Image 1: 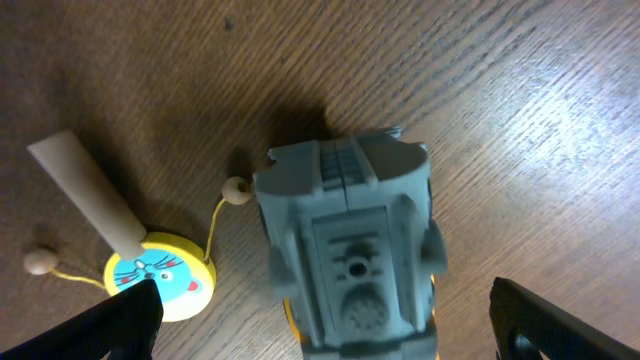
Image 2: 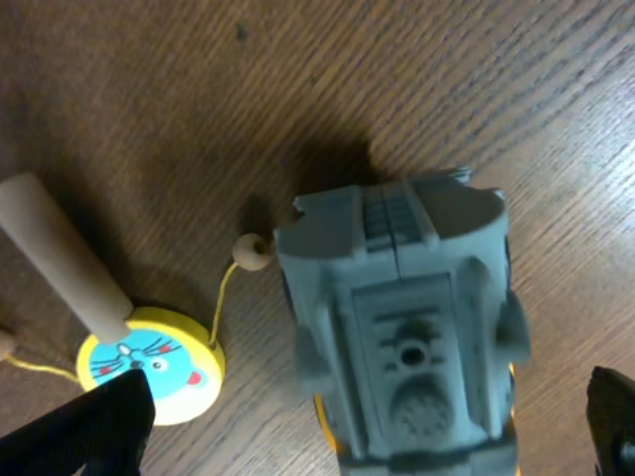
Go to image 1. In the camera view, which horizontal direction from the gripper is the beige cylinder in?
Left
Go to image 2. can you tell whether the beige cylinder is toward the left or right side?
Left
